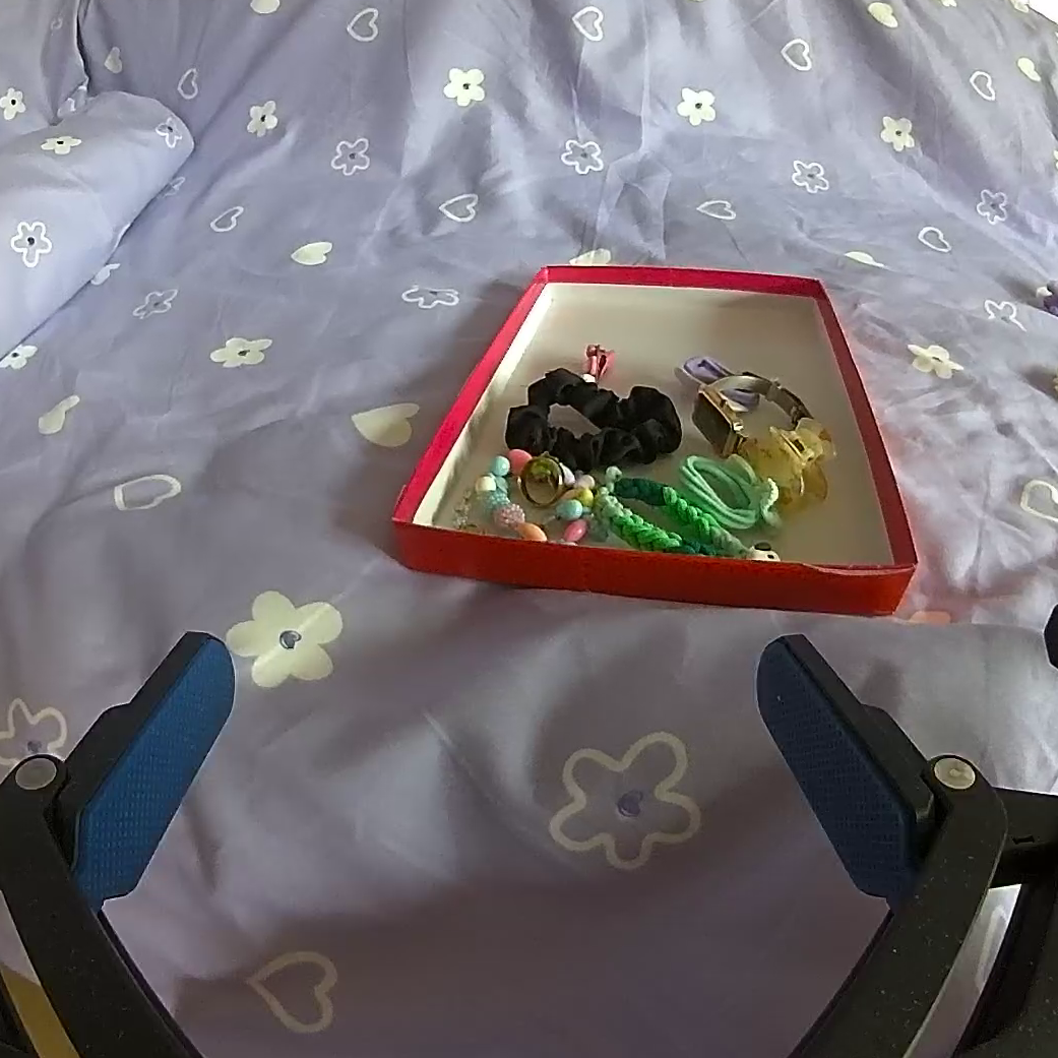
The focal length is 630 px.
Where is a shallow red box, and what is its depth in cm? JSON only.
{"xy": [775, 325], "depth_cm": 40.1}
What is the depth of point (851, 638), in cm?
16.8
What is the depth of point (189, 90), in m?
0.596
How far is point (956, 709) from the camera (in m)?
0.137
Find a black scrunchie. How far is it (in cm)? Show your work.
Location: (639, 427)
Edges: (514, 408), (680, 443)
Span in pixels = √((680 − 514)² + (443 − 408)²) = 170 px
True span ≈ 8.5 cm
Distance from the camera = focal length × true span ÷ span in pixels = 630 × 8.5 ÷ 170 = 31.5 cm
